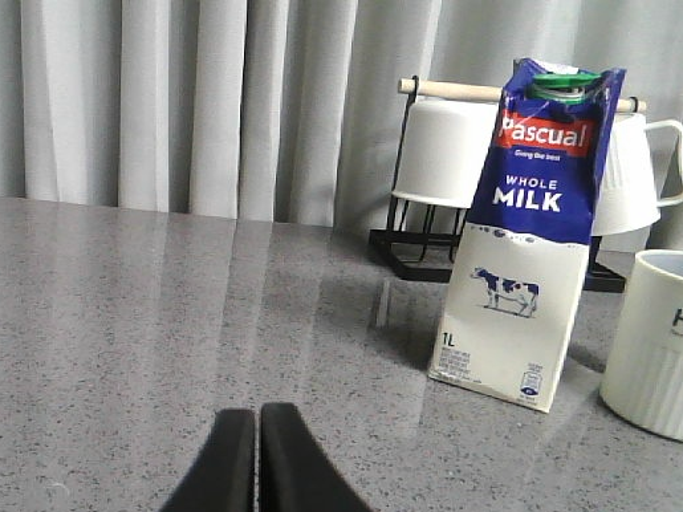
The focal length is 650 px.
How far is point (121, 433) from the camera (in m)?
0.332
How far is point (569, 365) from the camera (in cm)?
47.4
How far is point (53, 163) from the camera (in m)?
0.737
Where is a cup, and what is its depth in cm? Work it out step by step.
Pixel: (647, 381)
Endpoints: (647, 251), (647, 427)
Span in pixels = 427 - 251 = 176 px
Real span ≈ 10.9 cm
Distance = focal length * real span / span in pixels = 650 * 10.9 / 176 = 40.3 cm
